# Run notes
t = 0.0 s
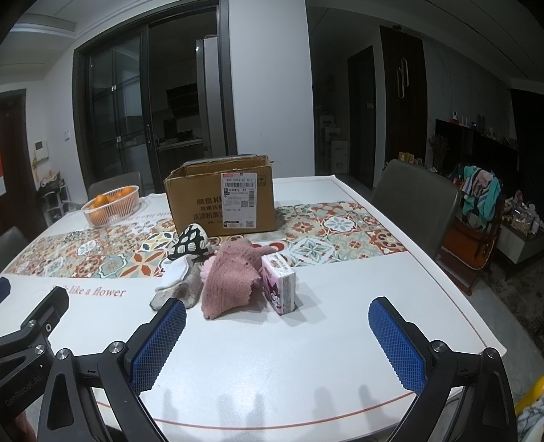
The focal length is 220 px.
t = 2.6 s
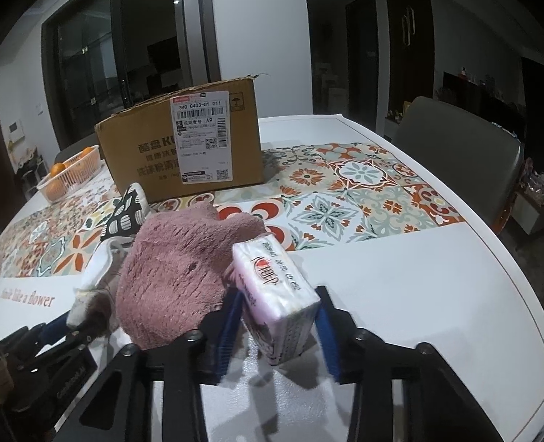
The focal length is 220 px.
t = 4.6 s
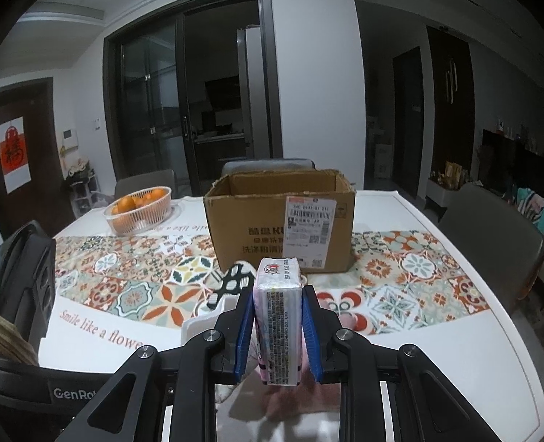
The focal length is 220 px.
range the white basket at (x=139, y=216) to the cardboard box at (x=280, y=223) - 469mm.
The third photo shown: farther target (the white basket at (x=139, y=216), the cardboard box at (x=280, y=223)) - The white basket.
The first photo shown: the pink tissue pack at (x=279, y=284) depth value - 262mm.
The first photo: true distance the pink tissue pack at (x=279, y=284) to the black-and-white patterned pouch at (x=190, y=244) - 214mm.
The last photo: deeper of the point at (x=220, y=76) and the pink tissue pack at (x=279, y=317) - The point at (x=220, y=76).
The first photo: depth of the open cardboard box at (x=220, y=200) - 461mm.
